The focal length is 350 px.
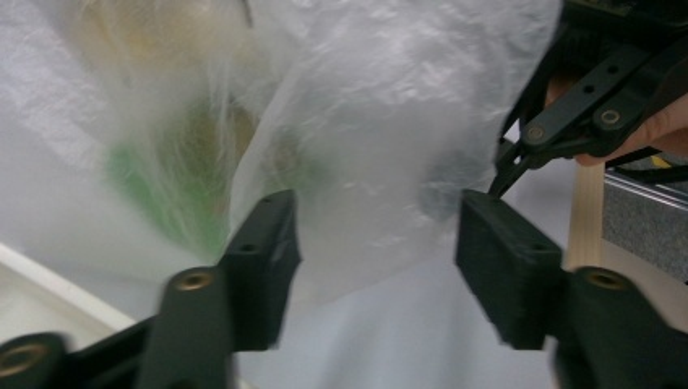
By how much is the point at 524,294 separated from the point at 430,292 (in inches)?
5.62

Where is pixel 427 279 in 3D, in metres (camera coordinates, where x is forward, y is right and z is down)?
(0.209, 0.049, 0.050)

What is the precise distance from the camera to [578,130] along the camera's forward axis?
0.430 ft

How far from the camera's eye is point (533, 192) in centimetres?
25.6

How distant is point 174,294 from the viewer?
2.54 inches

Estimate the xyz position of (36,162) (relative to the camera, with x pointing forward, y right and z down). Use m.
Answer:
(0.225, -0.199, -0.021)

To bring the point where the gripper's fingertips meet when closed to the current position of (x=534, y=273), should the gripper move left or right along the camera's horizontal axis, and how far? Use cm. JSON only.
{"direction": "right", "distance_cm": 2.7}

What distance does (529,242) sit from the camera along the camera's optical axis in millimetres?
72

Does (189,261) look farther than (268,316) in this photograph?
Yes

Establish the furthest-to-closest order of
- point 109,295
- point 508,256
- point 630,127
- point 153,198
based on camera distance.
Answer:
point 153,198 → point 109,295 → point 630,127 → point 508,256

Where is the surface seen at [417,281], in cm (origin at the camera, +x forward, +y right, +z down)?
(20.7, 4.3, 5.1)

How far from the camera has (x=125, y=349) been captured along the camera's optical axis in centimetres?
6.2

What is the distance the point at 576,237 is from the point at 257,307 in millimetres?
243

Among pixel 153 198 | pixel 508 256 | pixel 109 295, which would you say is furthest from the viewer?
pixel 153 198

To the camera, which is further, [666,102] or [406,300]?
[406,300]

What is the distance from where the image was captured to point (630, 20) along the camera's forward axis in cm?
12.7

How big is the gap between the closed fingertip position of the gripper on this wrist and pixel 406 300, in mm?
105

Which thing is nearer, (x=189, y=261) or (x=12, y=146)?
(x=189, y=261)

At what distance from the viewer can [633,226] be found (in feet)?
3.432

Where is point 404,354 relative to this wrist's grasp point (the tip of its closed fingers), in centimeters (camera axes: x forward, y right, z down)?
(7.1, 2.2, 7.6)

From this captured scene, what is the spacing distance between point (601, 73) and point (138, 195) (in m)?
0.245

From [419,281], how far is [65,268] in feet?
0.646

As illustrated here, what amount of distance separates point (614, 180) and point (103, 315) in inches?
55.29

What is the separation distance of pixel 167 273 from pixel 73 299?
0.088 meters

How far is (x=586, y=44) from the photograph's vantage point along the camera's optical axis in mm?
144

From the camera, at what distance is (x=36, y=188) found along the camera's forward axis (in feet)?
0.705

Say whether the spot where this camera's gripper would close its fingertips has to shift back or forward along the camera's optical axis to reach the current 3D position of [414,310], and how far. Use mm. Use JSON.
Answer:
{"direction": "forward", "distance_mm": 84}
